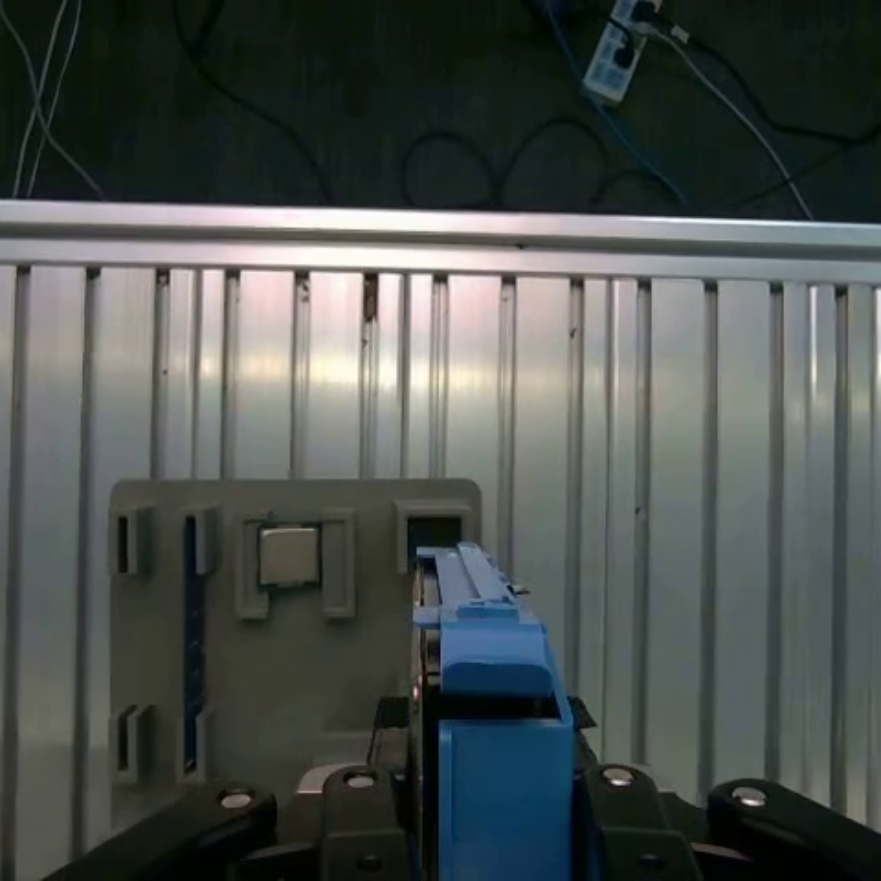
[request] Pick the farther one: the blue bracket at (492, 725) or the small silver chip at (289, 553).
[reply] small silver chip
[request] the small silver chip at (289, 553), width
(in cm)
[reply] 3
